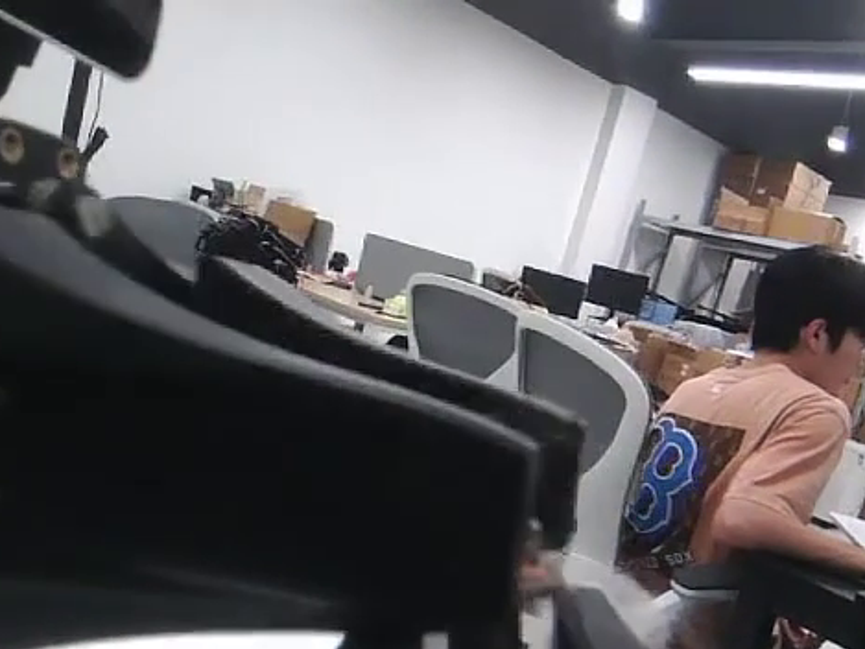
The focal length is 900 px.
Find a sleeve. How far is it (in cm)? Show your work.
Position in the image: (786, 474)
Endpoints: (765, 442), (831, 474)
Size in pixels = sqrt((831 - 765)^2 + (474 - 442)^2) = 73 px
Real size ≈ 12.2 cm
Depth = focal length * real size / size in pixels = 900 * 12.2 / 73 = 150.4 cm
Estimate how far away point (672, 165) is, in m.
7.320
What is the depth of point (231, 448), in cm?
10.4
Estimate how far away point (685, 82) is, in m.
6.744
